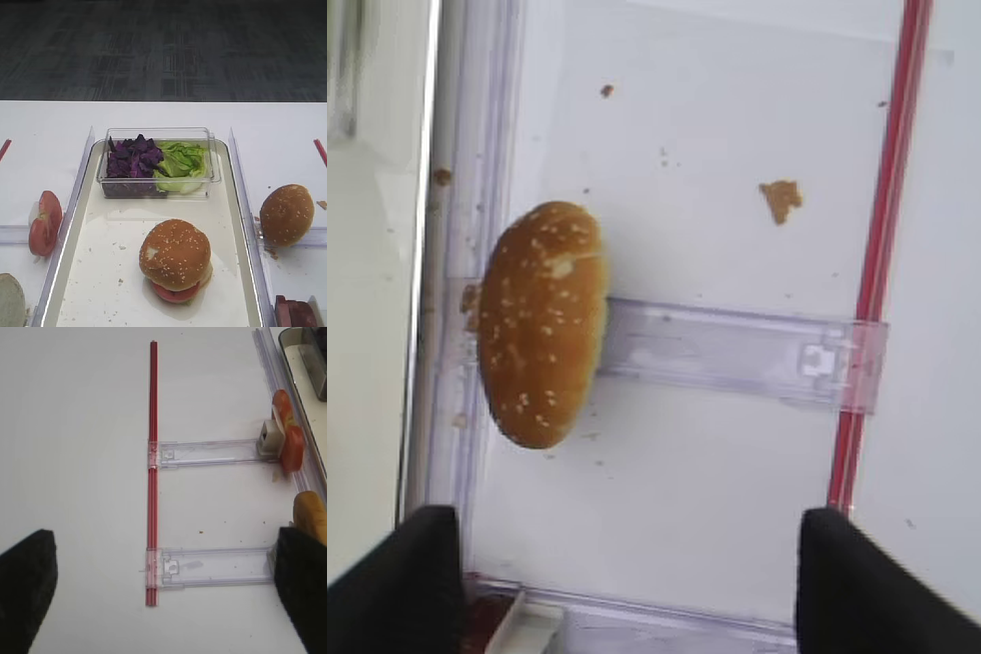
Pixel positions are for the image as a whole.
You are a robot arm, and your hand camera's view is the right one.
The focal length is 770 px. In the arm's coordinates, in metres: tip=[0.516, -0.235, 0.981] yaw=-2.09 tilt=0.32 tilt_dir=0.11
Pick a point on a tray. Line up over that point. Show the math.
Tray: at (360, 315)
Where the gripper would land: (722, 374)
Offset right in the image ≈ -0.159 m
Offset up in the image ≈ 0.022 m
Image right, in the arm's axes = (cos(yaw), sin(yaw)) = (cos(-2.09), sin(-2.09)) = (-0.496, -0.868)
Image up, in the arm's axes = (-sin(yaw), cos(yaw)) = (0.868, -0.496)
Move = offset right · image right + offset up · image up = -0.159 · (-0.496, -0.868) + 0.022 · (0.868, -0.496) = (0.098, 0.127) m
New position = tip + move = (0.516, -0.235) + (0.098, 0.127) = (0.614, -0.108) m
Length of the move = √(0.098² + 0.127²) = 0.160 m
Lined up to begin with (within 0.02 m)? 0.160 ≥ 0.02, so no
